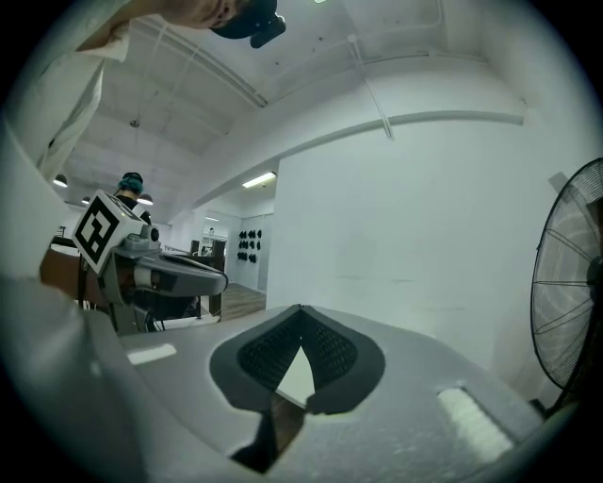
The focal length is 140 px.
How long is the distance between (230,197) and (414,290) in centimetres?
482.8

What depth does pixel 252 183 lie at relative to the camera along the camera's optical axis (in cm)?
322.7

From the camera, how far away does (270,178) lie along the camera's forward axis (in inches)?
128.39

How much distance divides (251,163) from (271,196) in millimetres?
2140

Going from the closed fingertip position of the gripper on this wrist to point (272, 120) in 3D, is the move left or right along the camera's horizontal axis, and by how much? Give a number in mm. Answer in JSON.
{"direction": "left", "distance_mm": 353}

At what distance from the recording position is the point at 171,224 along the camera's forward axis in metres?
4.404

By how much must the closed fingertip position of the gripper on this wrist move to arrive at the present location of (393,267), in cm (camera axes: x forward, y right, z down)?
(56.9, 49.1, 9.8)

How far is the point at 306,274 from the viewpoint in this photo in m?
0.961

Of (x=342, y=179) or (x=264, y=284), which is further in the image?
(x=264, y=284)

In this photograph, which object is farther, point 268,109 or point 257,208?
point 257,208

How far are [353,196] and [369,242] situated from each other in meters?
0.307

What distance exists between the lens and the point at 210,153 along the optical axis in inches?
99.83

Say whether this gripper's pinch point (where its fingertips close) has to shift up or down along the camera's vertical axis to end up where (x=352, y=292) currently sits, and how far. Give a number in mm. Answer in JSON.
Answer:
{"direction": "down", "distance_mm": 262}

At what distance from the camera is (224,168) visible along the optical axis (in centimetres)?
188.5

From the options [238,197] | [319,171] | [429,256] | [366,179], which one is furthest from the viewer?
[238,197]

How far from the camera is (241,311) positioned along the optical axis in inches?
94.11

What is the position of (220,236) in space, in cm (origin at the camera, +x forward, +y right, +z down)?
(421.1, -262.8, -8.9)

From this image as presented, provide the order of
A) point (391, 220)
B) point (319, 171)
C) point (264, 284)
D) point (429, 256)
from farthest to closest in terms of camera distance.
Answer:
1. point (264, 284)
2. point (319, 171)
3. point (391, 220)
4. point (429, 256)

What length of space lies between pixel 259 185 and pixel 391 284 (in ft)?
12.351

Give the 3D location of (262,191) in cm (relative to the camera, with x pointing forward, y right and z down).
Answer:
(370.2, -109.8, -128.8)

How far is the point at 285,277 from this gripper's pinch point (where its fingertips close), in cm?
98.7

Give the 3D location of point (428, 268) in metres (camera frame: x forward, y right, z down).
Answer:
(0.573, 0.635, 0.148)

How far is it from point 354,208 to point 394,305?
23.43 inches

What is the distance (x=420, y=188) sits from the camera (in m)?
0.629

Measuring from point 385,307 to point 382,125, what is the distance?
45.93 inches

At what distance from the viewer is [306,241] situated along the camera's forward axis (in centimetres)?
99.4
